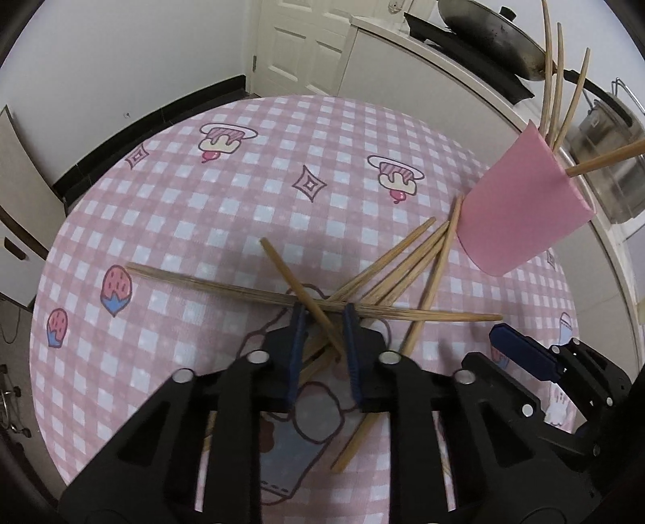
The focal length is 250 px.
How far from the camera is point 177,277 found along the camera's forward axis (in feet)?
0.412

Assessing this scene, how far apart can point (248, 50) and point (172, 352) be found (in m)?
1.637

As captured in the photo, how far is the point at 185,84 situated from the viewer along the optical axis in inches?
40.11

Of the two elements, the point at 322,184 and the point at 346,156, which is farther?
the point at 346,156

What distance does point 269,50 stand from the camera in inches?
40.79

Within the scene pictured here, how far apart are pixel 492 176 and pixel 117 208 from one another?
277 mm

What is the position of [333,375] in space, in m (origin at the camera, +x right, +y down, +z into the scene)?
(0.005, 0.068, 0.121)

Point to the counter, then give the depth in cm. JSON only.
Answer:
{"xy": [202, 192], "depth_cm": 15.4}

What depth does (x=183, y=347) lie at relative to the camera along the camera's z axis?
110mm

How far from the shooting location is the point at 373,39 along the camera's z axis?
0.328 m

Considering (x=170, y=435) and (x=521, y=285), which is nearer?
(x=170, y=435)

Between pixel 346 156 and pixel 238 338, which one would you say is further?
pixel 346 156

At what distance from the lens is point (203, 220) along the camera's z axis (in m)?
0.145

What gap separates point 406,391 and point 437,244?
136 millimetres

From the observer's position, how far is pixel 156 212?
14.0 cm

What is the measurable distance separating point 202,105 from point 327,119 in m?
1.446

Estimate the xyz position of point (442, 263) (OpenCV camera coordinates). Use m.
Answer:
(0.082, 0.011, 0.162)

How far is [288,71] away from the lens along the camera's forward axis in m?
1.074
